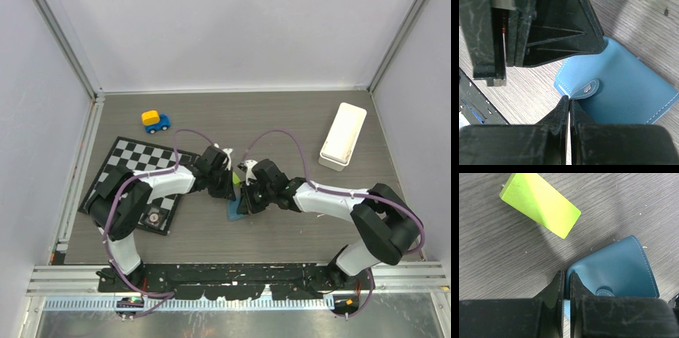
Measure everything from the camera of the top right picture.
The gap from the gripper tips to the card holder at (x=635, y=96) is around 6.2 centimetres.
